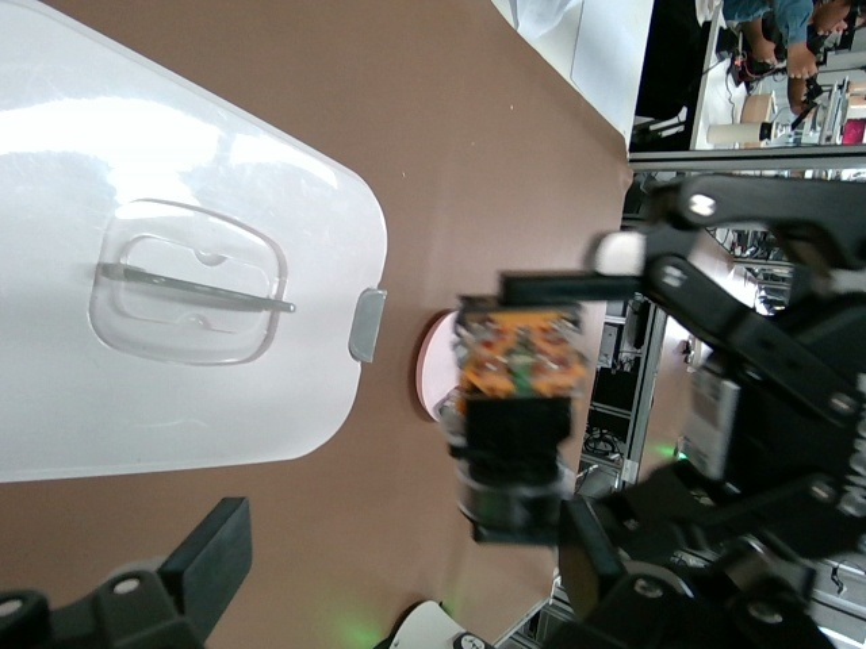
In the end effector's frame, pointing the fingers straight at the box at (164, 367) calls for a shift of 6 in to the left and 1 in up.
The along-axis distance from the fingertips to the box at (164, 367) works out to 6 in.
